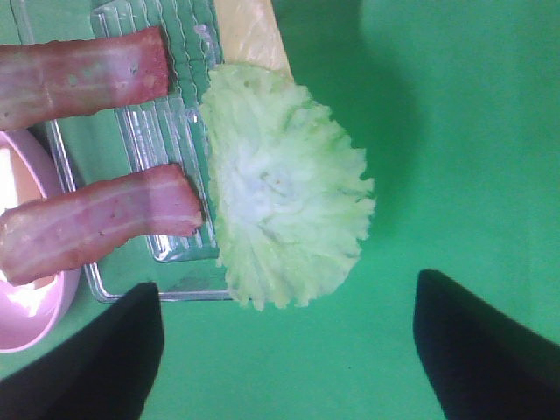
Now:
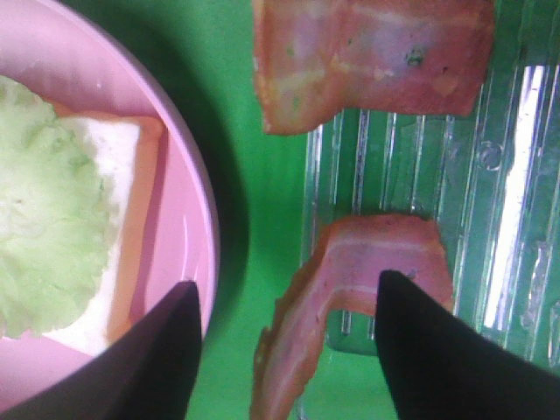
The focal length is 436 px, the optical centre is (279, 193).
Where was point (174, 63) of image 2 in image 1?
hidden
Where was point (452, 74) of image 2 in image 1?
[151, 73]
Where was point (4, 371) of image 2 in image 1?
[10, 314]
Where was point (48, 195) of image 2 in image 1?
out of view
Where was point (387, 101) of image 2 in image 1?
[128, 99]
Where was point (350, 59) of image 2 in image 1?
[92, 81]
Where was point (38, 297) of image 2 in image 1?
out of view
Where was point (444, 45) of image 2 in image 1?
[142, 59]
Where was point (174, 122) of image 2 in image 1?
[16, 140]
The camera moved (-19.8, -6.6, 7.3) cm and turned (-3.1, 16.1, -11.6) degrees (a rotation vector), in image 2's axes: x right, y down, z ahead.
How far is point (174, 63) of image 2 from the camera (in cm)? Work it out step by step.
Match in image 1: hidden, so can't triangulate
Depth ≈ 18.9 cm
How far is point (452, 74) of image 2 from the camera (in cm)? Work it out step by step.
Match in image 1: (151, 73)
Lens distortion: small
With the camera's turn undone = (151, 73) rotated by (3.1, -16.1, 11.6) degrees = (34, -11)
Parallax in x = 34 − 452 = -418 px
Pixels from centre = 34 − 279 = -245 px
Depth = (focal length × move right − pixels from centre × move ahead) ÷ parallax = (436 × (-19.8) − (-245) × 7.3) ÷ (-418) = (-8632.8 − (-1788.5)) ÷ (-418) = -6844.3 ÷ (-418) = 16.4 cm
